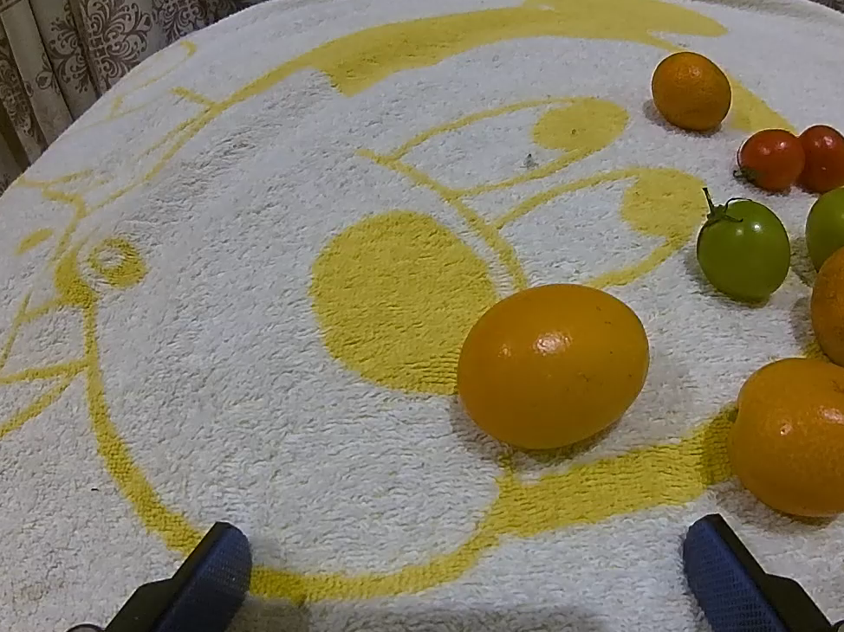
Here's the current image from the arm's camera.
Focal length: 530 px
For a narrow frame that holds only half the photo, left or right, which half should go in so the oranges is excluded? Left
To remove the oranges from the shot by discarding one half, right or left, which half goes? Right
